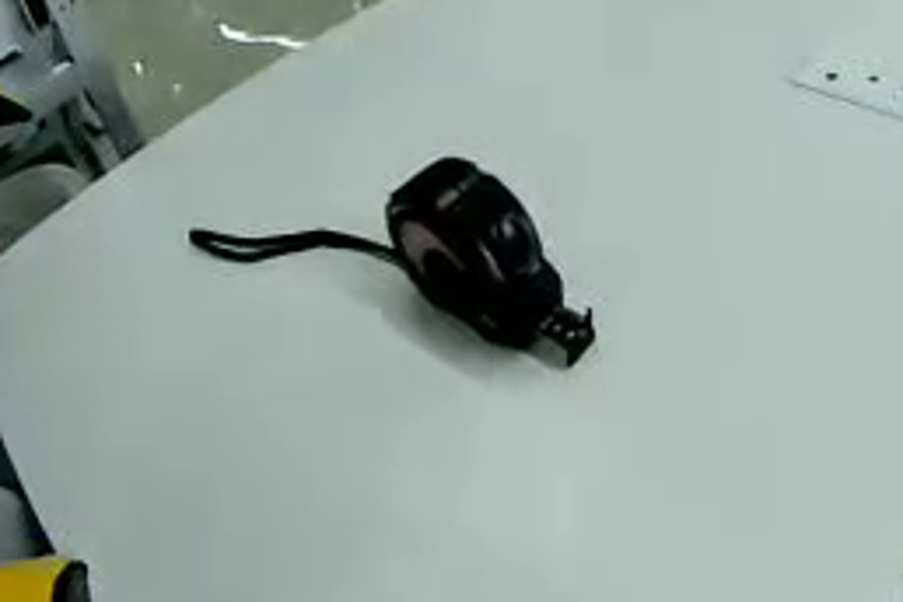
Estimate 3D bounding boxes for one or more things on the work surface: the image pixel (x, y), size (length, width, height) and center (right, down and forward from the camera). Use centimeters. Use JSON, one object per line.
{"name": "black tape measure", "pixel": [456, 229], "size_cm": [21.2, 4.9, 8.3], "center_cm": [-3.1, -1.8, 39.3]}

